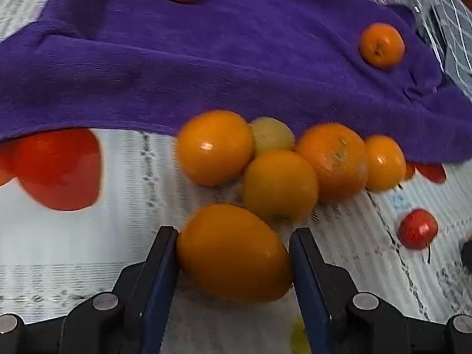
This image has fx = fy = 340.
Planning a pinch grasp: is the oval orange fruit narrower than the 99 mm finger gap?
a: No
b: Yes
b: Yes
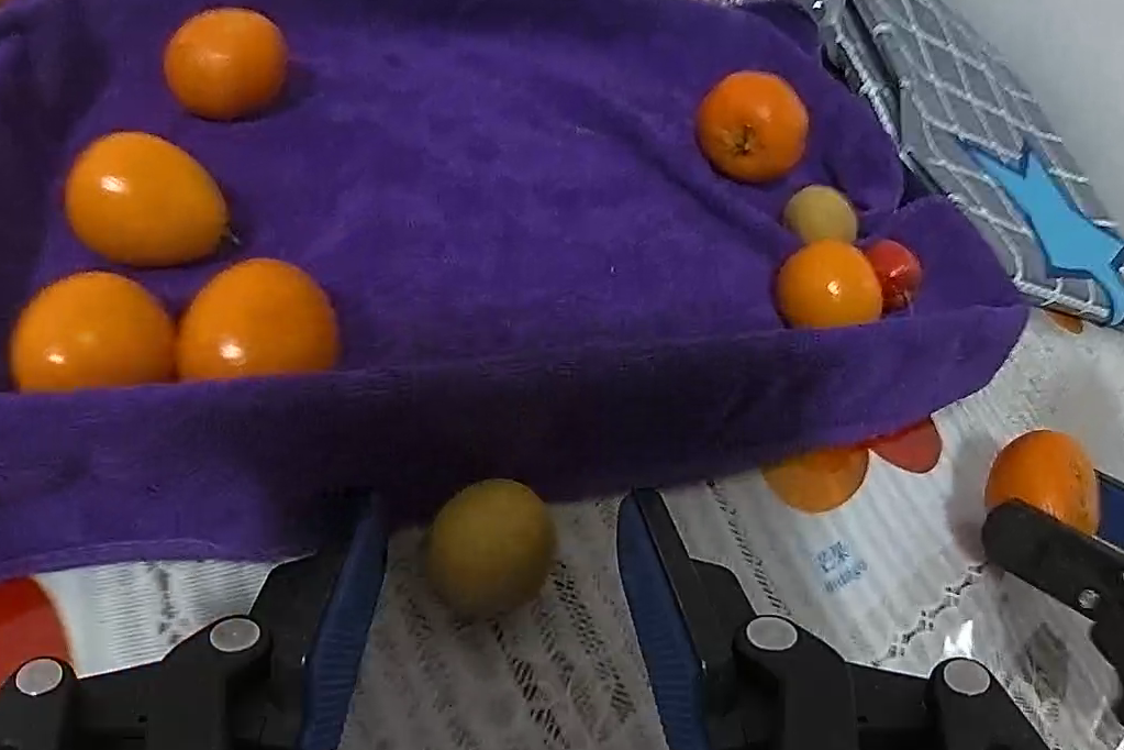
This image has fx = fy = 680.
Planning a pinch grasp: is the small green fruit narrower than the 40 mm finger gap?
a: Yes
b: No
a: Yes
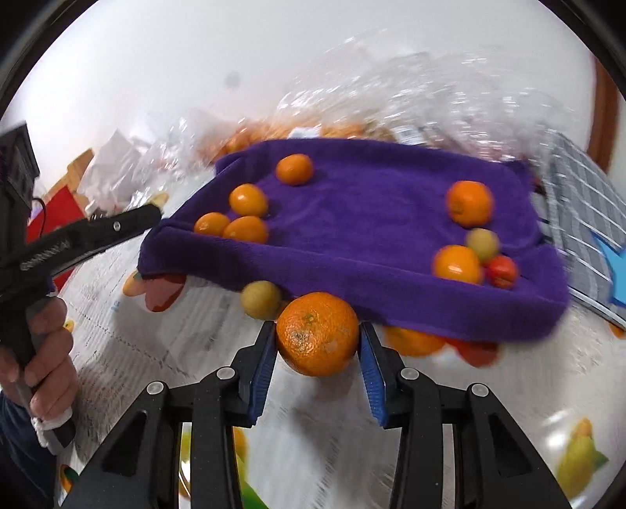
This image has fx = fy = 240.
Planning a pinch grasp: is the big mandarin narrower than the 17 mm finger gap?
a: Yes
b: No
b: No
